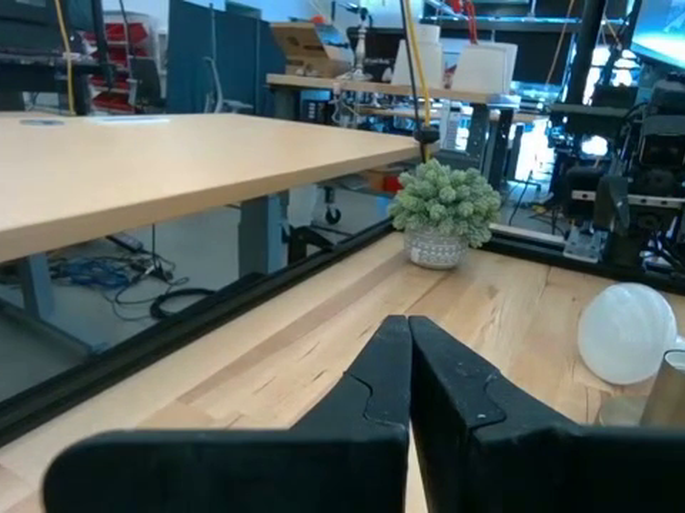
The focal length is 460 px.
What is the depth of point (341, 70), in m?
2.40
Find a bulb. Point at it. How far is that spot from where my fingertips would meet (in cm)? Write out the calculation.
Where the fingertips would meet: pixel (411, 341), depth: about 11.0 cm
Bulb: pixel (627, 325), depth: about 42.0 cm
Forward = object depth - fingertip depth = 42.0 - 11.0 = 31.0 cm
Right of the fingertips: about 22.6 cm
Down from the fingertips: about 4.0 cm
Distance = sqrt(forward^2 + right^2 + down^2) = sqrt(31.0^2 + 22.6^2 + 4.0^2) = 38.6 cm
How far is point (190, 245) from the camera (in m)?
2.98
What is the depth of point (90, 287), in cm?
230.6
